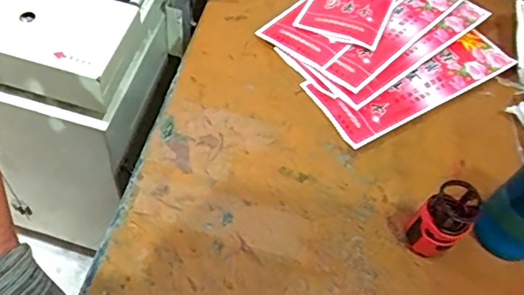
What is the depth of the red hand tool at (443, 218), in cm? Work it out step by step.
Edges: (411, 251), (475, 188)
True size parallel to the image plane ~ 9.4 cm
Size in pixels = sqrt((475 - 411)**2 + (251 - 188)**2) = 90 px
Focal length ~ 520 px
Depth = focal length * true size / size in pixels = 520 * 9.4 / 90 = 54.3 cm
